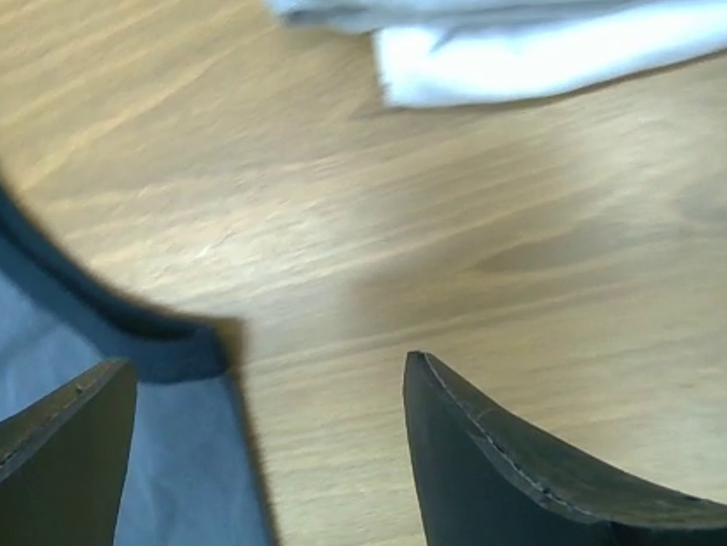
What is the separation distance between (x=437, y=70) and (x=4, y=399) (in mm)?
214

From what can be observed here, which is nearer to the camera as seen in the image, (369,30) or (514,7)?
(514,7)

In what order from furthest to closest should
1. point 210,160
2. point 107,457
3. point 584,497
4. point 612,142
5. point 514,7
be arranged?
point 210,160 → point 612,142 → point 514,7 → point 107,457 → point 584,497

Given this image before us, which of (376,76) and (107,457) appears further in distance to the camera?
(376,76)

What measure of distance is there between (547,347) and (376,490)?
3.01 inches

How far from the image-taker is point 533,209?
0.716 ft

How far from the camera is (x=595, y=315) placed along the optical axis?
0.715 feet

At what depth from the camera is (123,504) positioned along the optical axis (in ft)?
0.865

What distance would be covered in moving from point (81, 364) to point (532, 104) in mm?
189

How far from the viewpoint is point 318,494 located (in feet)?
0.805

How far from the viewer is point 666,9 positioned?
17.7cm

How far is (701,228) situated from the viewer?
20.9 cm

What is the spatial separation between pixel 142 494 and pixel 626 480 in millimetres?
221

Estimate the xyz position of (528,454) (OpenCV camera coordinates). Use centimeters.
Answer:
(2.1, 2.3, 9.1)

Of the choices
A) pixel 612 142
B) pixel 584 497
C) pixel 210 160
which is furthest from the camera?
pixel 210 160

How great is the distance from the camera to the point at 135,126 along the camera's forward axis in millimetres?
245

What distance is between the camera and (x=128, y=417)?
0.137 meters

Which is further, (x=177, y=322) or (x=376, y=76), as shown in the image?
(x=177, y=322)

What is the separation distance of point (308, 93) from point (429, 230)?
6.0cm

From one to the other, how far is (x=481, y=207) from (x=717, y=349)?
0.080 meters

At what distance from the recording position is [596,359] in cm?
21.9

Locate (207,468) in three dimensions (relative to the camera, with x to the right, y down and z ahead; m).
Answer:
(-0.058, 0.073, 0.252)

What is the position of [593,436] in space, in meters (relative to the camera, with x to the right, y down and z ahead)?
(0.071, 0.051, 0.222)
